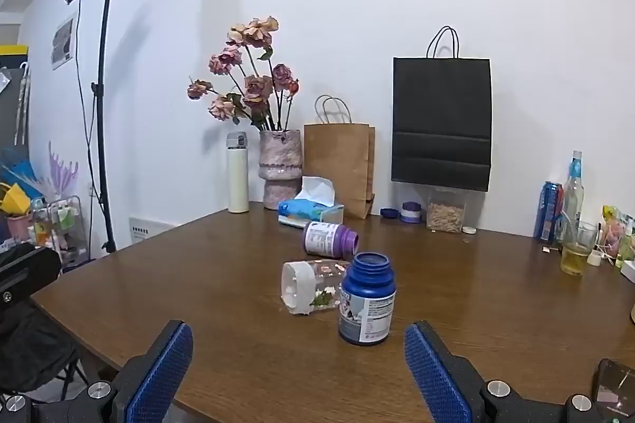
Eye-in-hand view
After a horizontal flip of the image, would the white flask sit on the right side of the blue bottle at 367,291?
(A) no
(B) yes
(B)

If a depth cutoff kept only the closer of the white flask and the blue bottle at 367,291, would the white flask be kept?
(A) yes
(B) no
(B)

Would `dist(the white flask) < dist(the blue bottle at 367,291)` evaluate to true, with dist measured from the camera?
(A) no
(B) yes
(A)

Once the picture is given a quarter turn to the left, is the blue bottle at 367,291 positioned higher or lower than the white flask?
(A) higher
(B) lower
(A)

